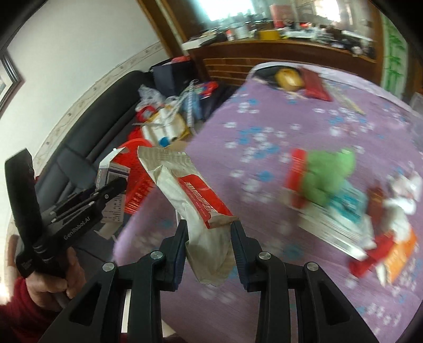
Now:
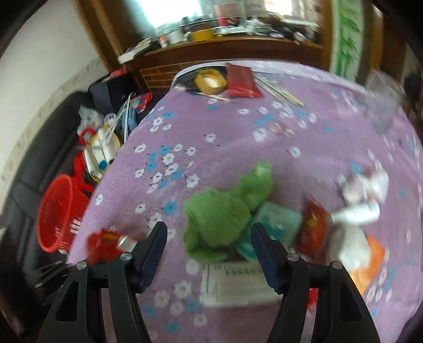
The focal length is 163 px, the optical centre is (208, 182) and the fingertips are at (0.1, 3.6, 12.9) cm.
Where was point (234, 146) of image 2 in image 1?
[315, 136]
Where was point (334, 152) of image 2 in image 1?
[385, 156]
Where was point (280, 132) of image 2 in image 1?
[348, 132]
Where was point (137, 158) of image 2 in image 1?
[227, 132]
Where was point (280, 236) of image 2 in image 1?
[354, 204]
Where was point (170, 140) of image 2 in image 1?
[259, 123]
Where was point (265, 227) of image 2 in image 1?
[345, 195]
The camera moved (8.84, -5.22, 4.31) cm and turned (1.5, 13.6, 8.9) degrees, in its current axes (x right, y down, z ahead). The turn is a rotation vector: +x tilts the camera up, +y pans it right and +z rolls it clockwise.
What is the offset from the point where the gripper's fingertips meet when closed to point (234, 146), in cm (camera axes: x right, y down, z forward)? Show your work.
Match in image 1: (315, 136)
Lens distortion: too large to triangulate
Estimated depth ≈ 27.4 cm
Right of the camera ≈ 4.5 cm
Down from the camera ≈ -6.3 cm
From the fingertips = (right, down, depth) - fingertips = (4.5, -6.3, 27.4) - (0.1, 3.6, 12.9) = (4.4, -9.9, 14.5) cm
Is that point where the fingertips would close? no
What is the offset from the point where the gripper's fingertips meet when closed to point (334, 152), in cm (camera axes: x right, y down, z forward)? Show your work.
Match in image 1: (385, 156)
Lens distortion: too large to triangulate
Estimated depth ≈ 22.5 cm
Right of the camera ≈ 22.7 cm
Down from the camera ≈ -5.3 cm
From the fingertips = (right, down, depth) - fingertips = (22.7, -5.3, 22.5) - (0.1, 3.6, 12.9) = (22.6, -8.9, 9.6) cm
Is that point where the fingertips would close? no
